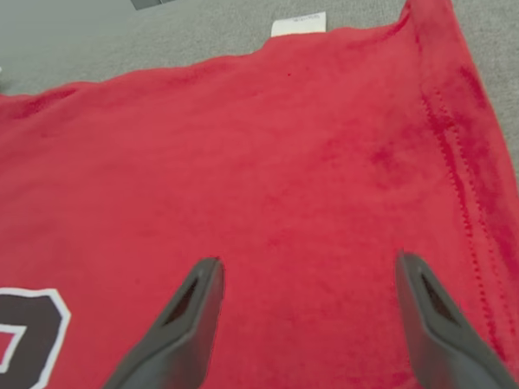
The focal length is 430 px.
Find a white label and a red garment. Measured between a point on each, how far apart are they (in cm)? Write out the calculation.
White label: at (310, 22), depth ≈ 21.4 cm
Red garment: at (295, 159), depth ≈ 15.8 cm
Gap in the image plane ≈ 8.0 cm
Depth gap = 21.4 - 15.8 = 5.6 cm
Total distance = √(gap in the image plane² + depth gap²) = √(8.0² + 5.6²) = 9.8 cm
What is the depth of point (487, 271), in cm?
11.4
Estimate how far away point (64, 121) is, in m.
0.207
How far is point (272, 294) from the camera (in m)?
0.129
